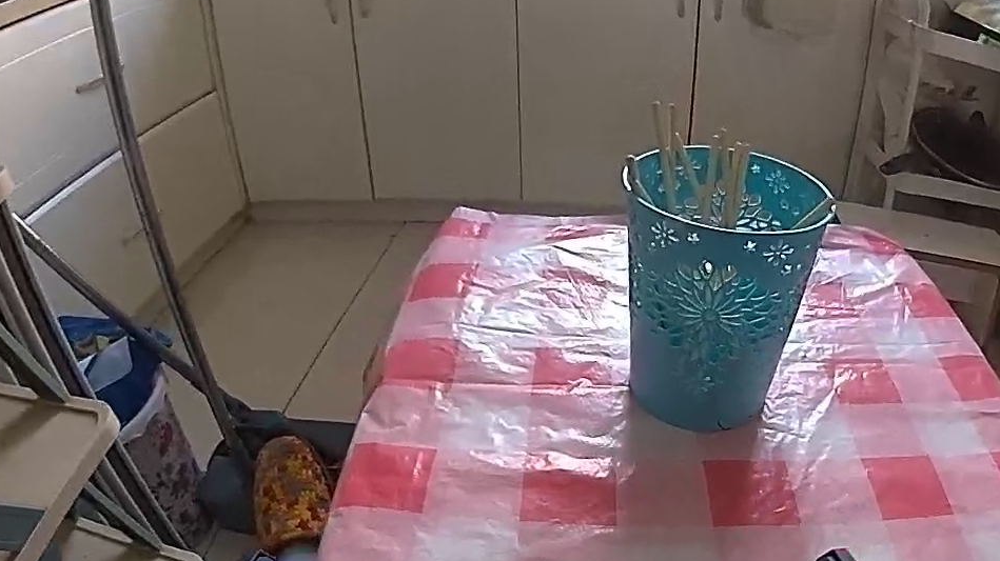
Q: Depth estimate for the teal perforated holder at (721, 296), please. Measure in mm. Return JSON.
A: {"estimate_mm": 356}
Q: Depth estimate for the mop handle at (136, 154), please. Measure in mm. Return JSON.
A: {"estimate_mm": 500}
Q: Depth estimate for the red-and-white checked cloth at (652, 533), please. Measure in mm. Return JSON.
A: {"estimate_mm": 369}
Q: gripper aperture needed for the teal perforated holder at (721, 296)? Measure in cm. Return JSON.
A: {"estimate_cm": 11.0}
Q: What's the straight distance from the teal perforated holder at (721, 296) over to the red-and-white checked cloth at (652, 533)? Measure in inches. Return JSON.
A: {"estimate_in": 5.6}
